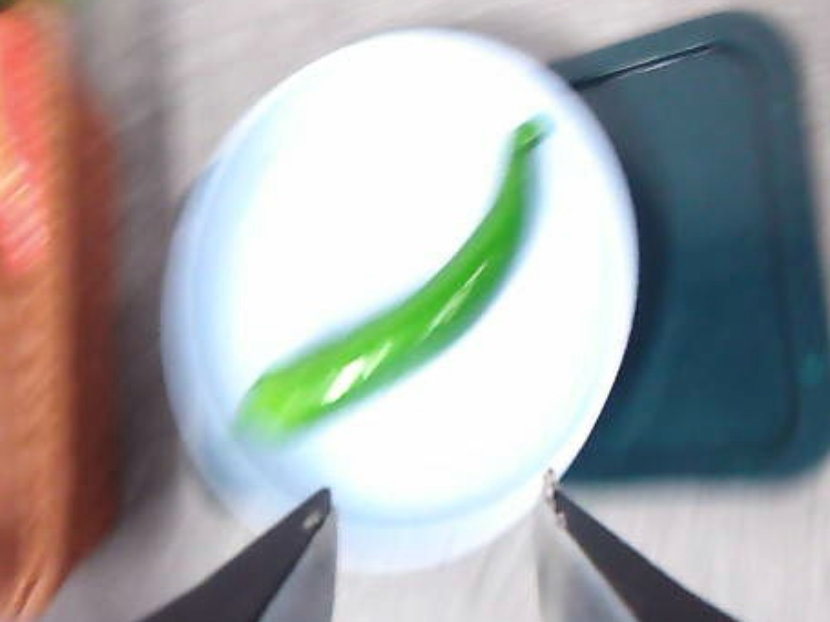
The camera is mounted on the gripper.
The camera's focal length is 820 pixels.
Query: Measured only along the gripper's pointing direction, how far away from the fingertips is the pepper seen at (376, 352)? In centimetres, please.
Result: 17.7 centimetres
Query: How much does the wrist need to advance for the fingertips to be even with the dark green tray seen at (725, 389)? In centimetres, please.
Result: 14.3 centimetres
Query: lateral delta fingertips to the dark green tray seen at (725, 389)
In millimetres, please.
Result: 93 millimetres to the right
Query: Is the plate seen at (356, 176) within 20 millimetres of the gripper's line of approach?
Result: No
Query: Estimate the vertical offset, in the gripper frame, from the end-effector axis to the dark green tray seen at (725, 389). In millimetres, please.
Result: 37 millimetres down
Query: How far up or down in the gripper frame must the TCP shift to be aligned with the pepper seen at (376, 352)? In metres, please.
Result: 0.037 metres down
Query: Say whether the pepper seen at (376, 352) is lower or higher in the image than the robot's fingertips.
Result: Higher
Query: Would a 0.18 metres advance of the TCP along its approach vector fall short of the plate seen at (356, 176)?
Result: Yes
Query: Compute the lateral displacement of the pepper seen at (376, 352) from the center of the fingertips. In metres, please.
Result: 0.023 metres to the left
